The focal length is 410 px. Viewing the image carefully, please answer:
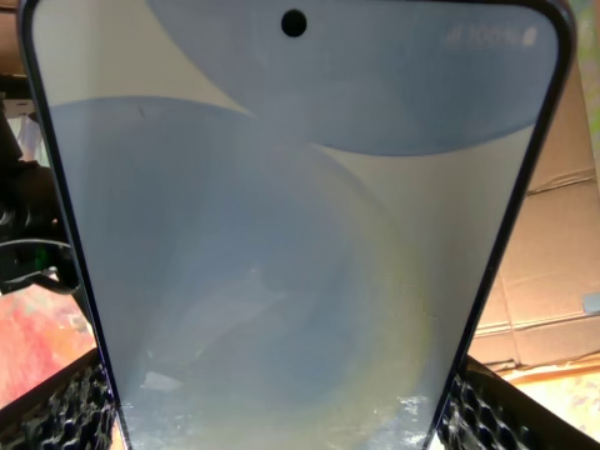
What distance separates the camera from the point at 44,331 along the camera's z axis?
115.0 cm

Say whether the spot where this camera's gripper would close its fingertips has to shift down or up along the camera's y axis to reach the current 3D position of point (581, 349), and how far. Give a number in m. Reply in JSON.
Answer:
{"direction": "down", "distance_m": 0.250}

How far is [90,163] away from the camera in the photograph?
2.50 inches

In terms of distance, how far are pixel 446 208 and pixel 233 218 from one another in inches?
1.40

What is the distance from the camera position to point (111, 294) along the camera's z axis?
0.074m

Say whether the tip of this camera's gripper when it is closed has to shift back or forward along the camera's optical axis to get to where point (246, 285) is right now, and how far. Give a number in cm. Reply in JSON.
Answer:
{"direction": "back", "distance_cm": 2.1}

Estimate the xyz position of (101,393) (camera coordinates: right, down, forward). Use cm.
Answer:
(-4.1, 3.5, 8.1)

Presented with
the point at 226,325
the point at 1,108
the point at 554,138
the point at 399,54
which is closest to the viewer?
the point at 399,54

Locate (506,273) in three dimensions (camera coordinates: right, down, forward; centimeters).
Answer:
(46.1, 10.7, 91.9)

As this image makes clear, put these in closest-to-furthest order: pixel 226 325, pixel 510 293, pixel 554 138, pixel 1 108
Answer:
pixel 226 325 < pixel 1 108 < pixel 554 138 < pixel 510 293

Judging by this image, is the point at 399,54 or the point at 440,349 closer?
the point at 399,54

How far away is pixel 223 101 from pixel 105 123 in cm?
1.9

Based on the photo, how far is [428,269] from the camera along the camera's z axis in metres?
0.074

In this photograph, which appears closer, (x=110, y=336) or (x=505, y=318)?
(x=110, y=336)

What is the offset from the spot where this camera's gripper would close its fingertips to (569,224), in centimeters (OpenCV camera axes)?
(57.3, -3.5, 77.8)

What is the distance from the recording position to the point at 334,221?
0.226 feet

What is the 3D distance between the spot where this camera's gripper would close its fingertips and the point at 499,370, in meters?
1.057

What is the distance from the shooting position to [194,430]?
92 millimetres

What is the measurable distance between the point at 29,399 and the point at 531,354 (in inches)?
43.65

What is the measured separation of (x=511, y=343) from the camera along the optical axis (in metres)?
0.965

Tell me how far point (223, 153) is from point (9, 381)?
1545 millimetres

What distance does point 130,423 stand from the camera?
0.091 meters

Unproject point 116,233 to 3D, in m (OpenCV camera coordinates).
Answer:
(-0.031, 0.001, 0.069)

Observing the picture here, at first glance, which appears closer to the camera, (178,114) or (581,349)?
(178,114)

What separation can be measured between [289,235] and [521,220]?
0.943 metres

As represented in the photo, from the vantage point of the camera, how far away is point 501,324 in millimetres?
955

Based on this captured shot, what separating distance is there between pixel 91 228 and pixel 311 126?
0.041 meters
